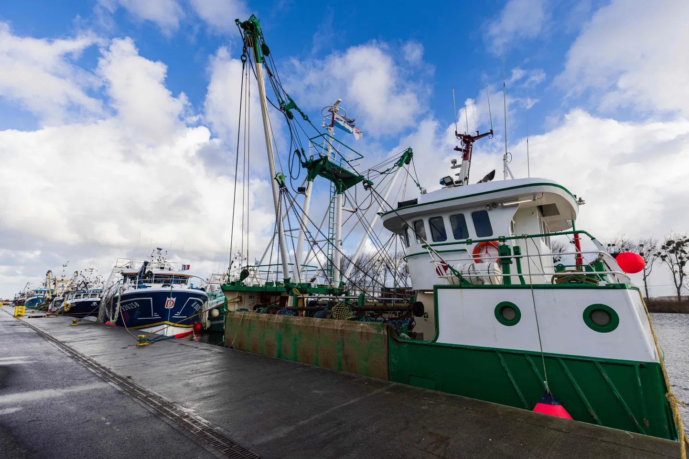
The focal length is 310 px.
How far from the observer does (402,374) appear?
679 cm

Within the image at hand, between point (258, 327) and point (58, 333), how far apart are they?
13.3m

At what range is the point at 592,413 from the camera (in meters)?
4.86

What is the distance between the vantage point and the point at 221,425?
15.3 ft

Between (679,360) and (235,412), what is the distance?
23237 millimetres

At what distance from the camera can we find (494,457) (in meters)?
3.70

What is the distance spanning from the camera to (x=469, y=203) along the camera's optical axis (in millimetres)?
8023

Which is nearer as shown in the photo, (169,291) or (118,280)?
(169,291)

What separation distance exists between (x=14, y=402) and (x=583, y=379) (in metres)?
9.78

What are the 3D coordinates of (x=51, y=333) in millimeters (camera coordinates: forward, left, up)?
(16203, 15162, -5400)

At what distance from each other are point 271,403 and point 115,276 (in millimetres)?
32455

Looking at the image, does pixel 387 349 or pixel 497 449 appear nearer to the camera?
pixel 497 449

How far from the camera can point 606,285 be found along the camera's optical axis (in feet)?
16.4

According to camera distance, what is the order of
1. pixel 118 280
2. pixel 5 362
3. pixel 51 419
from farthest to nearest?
pixel 118 280, pixel 5 362, pixel 51 419

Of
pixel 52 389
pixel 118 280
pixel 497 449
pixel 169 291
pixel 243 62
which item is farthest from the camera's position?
pixel 118 280

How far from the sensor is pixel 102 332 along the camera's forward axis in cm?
1666

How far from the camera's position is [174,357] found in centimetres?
973

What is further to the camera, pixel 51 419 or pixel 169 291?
pixel 169 291

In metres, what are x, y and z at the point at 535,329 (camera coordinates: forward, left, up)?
(5.46, -3.33, -1.74)

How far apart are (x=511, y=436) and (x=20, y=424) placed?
7.07 m

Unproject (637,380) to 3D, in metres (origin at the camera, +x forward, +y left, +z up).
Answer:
(4.57, -4.28, -2.20)

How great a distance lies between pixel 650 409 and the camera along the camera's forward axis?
451 cm

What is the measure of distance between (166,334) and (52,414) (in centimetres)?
1655
